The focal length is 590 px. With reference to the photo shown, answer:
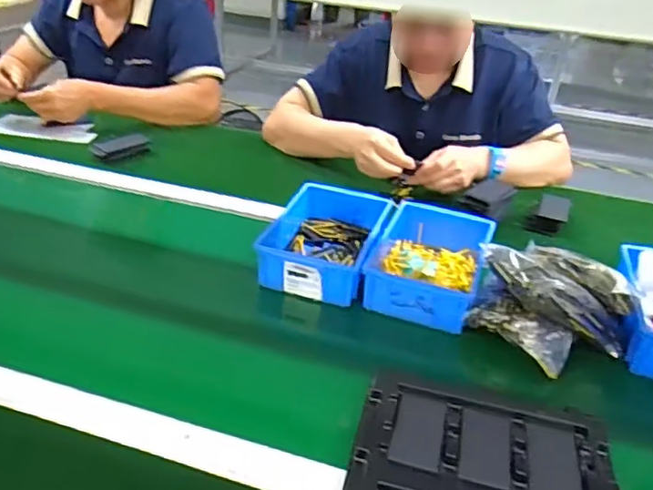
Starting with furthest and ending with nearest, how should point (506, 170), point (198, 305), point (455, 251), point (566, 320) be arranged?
point (198, 305)
point (506, 170)
point (455, 251)
point (566, 320)

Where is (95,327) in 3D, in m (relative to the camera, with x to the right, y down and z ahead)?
(-0.486, 0.173, 1.235)

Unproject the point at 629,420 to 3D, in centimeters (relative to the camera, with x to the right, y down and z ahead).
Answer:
(35.7, 20.6, 69.7)

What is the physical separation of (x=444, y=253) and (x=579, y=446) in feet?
1.130

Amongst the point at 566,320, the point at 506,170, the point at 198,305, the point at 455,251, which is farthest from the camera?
the point at 198,305

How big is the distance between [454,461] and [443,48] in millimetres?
796

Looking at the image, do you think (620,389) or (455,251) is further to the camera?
(455,251)

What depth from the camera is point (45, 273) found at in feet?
3.795

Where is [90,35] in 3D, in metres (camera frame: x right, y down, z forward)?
(-0.566, -0.502, 1.412)

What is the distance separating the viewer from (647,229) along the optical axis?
107.7cm

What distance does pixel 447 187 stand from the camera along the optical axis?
1010 millimetres

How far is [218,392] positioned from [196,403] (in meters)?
0.053

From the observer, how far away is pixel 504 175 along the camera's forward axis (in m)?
1.068

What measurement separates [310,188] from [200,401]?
680mm

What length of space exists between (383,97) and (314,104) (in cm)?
13.7

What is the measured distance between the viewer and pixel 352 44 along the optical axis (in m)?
1.148

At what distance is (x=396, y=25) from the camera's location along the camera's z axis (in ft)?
3.534

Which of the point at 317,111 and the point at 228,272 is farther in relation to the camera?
the point at 228,272

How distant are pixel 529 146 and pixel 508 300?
481 millimetres

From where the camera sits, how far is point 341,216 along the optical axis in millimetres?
884

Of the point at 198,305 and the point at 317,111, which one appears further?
the point at 198,305

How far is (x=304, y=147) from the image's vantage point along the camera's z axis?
3.582 ft

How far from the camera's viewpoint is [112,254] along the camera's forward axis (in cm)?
124.3
